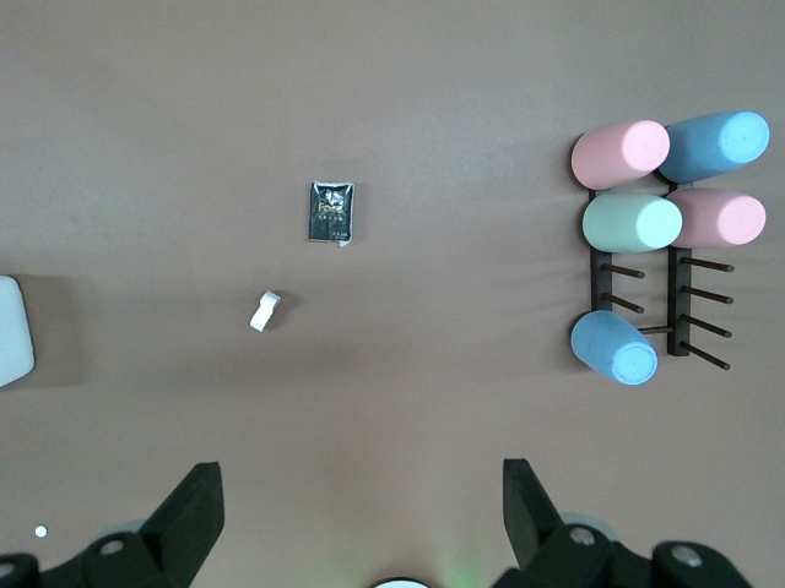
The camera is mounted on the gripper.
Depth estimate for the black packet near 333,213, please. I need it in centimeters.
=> 60.3 cm
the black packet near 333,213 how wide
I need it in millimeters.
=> 54 mm
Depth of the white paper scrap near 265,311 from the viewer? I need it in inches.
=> 24.5 in
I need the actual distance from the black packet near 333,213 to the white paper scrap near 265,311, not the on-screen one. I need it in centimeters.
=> 15.6 cm
